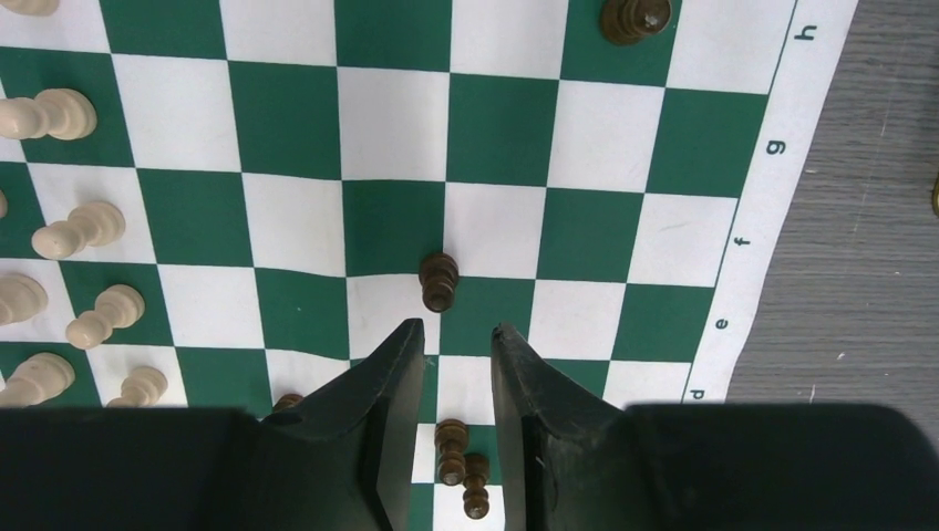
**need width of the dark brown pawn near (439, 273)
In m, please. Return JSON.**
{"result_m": 0.014}

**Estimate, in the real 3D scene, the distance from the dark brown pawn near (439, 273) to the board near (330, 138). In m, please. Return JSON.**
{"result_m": 0.061}

